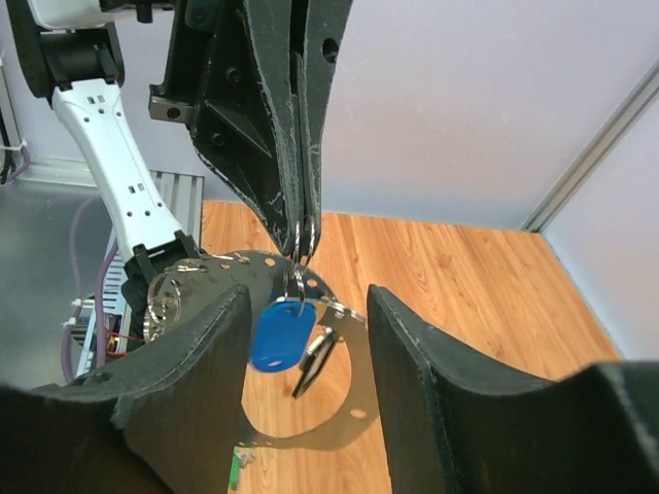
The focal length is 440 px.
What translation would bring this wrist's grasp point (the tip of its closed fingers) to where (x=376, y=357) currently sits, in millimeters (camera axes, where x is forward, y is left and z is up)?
(-12, -26, -17)

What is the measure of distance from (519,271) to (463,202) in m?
0.179

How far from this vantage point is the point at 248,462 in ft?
1.594

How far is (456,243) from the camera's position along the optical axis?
0.862 meters

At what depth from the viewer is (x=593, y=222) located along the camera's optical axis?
871 millimetres

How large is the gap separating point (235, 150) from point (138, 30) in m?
0.529

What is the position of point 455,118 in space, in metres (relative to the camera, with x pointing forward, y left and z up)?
(0.781, -0.221, 0.225)

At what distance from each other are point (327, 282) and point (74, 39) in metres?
0.457

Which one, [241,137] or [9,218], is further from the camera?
[9,218]

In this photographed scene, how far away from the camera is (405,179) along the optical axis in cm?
86.5

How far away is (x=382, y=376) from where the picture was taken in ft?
0.408

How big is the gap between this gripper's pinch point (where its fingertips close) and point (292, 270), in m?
0.018

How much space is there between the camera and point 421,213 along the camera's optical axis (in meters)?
0.937

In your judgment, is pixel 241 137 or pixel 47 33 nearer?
pixel 241 137

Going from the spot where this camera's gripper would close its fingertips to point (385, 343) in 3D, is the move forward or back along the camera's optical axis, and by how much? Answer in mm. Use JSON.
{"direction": "back", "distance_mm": 29}

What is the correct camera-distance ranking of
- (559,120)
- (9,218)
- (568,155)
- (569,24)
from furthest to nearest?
(568,155) → (559,120) → (569,24) → (9,218)

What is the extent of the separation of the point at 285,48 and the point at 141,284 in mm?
357

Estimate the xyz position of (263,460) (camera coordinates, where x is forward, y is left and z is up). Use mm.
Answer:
(493, 75, -240)

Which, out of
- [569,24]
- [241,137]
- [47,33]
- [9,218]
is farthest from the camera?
[569,24]

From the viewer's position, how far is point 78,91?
44.5 cm

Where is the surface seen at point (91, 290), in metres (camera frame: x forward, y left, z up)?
(0.571, 0.316, -0.058)

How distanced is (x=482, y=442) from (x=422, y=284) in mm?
718

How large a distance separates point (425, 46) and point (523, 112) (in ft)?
0.779

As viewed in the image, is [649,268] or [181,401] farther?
[649,268]

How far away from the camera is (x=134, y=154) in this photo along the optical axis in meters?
0.471

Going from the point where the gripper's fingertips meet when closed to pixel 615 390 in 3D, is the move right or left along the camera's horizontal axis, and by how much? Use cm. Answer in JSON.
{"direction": "right", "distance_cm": 3.3}

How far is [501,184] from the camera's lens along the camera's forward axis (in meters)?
0.912
